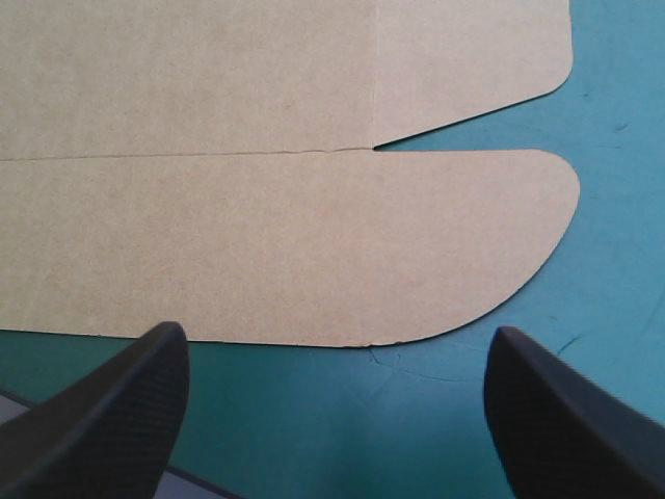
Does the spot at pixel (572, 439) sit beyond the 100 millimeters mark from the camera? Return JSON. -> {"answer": false}
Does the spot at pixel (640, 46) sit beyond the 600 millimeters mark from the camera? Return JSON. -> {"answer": false}
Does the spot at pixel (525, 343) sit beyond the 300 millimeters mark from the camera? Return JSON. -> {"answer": false}
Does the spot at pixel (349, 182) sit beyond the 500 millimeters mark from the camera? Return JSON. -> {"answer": false}
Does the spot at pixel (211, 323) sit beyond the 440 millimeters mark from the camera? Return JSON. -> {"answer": false}
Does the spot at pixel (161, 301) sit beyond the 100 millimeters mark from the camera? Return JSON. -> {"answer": true}
